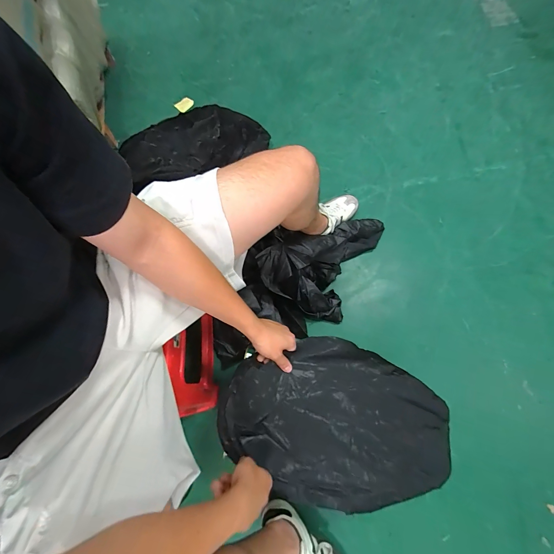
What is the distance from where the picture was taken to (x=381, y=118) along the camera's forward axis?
1119 mm

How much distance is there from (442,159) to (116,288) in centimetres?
114.3

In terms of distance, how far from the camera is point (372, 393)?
0.569 meters

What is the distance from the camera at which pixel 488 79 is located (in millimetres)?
1111

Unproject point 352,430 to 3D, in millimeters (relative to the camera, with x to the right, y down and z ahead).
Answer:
(151, 305, 551)

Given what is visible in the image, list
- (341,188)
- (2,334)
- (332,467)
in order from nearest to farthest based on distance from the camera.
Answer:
1. (2,334)
2. (332,467)
3. (341,188)

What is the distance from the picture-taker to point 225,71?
1.171 meters

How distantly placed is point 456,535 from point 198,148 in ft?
4.537

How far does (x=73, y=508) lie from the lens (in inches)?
12.89

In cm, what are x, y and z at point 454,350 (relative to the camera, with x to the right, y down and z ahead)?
(54.0, 22.2, 83.9)

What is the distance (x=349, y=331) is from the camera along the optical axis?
86.7 centimetres

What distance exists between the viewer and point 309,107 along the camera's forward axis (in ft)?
3.768

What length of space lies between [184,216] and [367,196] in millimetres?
772

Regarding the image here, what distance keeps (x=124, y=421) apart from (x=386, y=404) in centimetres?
47.2

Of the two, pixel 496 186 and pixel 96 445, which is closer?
pixel 96 445

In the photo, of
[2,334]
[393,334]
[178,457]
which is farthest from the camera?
[393,334]

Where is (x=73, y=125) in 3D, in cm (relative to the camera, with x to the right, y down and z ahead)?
(-18.1, -13.4, 24.5)

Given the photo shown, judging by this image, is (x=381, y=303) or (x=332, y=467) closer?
(x=332, y=467)

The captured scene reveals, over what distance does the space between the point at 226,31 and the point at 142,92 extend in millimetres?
515

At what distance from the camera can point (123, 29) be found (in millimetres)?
1344

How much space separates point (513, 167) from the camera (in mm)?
1023

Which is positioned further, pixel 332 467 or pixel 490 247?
pixel 490 247

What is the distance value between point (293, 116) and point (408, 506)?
4.531ft
